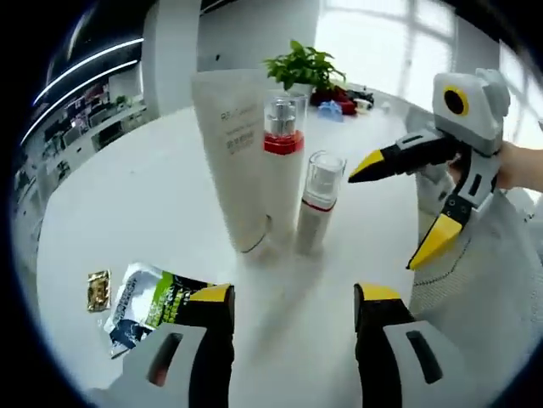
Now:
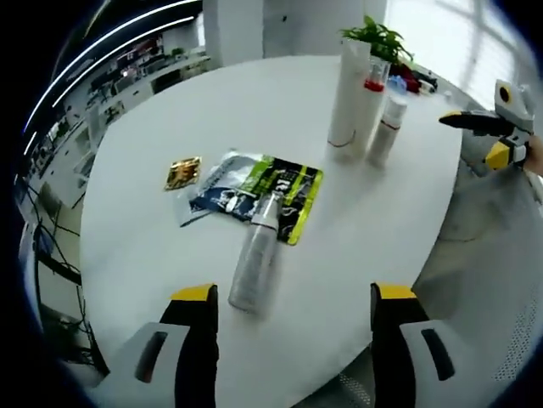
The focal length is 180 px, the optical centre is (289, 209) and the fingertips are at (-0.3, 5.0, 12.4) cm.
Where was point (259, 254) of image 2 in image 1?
out of view
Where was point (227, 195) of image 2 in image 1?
[137, 331]
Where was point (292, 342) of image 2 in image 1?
out of view
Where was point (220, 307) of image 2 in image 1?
out of view
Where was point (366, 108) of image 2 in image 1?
[278, 181]
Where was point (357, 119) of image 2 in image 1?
[268, 201]
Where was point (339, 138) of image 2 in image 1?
[247, 241]
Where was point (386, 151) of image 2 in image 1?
[319, 237]
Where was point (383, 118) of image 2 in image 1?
[305, 197]
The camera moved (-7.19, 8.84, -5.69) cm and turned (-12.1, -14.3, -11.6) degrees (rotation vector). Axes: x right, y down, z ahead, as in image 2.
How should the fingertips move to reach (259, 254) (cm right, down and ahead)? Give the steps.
Match in image 1: out of view, so can't triangulate
Depth by eye ≈ 15.7 cm
Right of the camera = (x - centre x) × depth / focal length = (259 - 289) × 15.7 / 180 = -2.6 cm
Down from the camera = (y - centre y) × depth / focal length = (254 - 209) × 15.7 / 180 = 3.9 cm
From the fingertips = (right, down, depth) - fingertips = (-2.6, 3.9, 15.7) - (-0.3, 5.0, 12.4) = (-2.3, -1.1, 3.3) cm
If I closed now, would that point be between the fingertips? no
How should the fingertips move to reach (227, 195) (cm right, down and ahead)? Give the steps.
Match in image 1: (137, 331)
Lens distortion: too large to triangulate
Depth by eye ≈ 22.3 cm
Right of the camera ≈ -7.9 cm
Down from the camera ≈ -1.8 cm
From the fingertips = (right, down, depth) - fingertips = (-7.9, -1.8, 22.3) - (-0.3, 5.0, 12.4) = (-7.6, -6.8, 9.9) cm
If I closed now, would that point be between the fingertips? no
